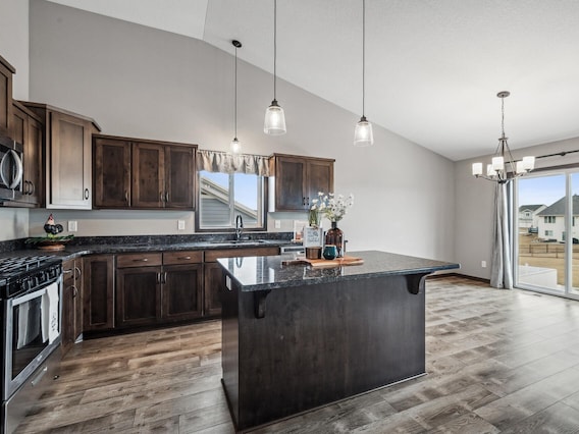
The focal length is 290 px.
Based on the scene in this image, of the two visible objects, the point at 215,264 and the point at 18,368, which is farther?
the point at 215,264

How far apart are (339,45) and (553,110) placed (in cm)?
300

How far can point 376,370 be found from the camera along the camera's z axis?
84.8 inches

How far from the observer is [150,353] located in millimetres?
2887

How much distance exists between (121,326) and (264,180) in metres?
2.65

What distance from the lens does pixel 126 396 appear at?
2171mm

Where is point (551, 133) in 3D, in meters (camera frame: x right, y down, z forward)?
(4.06, -1.28, 4.32)

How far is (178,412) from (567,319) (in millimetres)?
4525

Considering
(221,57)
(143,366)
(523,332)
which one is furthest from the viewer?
(221,57)

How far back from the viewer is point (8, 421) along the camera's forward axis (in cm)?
171

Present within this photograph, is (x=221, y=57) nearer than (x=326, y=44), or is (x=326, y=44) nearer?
(x=326, y=44)

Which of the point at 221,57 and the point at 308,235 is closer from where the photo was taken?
the point at 308,235

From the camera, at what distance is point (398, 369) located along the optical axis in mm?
2239

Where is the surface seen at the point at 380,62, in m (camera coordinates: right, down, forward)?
(1.18, -1.98, 3.68)

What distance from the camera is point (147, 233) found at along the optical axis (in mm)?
3937

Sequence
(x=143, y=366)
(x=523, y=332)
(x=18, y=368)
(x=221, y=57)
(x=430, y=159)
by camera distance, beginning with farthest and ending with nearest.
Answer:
(x=430, y=159) → (x=221, y=57) → (x=523, y=332) → (x=143, y=366) → (x=18, y=368)

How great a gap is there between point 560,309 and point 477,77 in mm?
3399

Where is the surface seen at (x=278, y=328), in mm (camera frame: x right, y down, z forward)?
(-63, 706, 1850)

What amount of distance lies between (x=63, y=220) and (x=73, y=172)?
2.40ft

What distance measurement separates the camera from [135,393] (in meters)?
2.21

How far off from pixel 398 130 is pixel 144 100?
14.0ft

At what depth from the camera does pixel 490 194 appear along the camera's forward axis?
539 centimetres

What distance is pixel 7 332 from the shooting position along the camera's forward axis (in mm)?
1720
